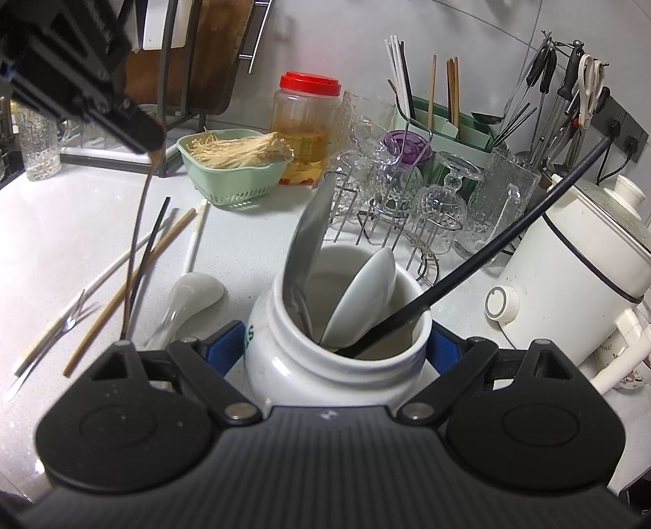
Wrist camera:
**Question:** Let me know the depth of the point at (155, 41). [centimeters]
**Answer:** About 27.2 centimeters from the camera.

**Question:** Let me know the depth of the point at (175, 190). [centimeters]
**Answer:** About 37.3 centimeters from the camera.

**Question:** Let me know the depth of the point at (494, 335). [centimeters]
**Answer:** About 30.2 centimeters from the camera.

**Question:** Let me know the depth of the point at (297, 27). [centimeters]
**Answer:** About 39.4 centimeters from the camera.

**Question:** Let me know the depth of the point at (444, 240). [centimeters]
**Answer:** About 35.6 centimeters from the camera.

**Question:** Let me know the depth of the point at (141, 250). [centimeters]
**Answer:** About 27.3 centimeters from the camera.

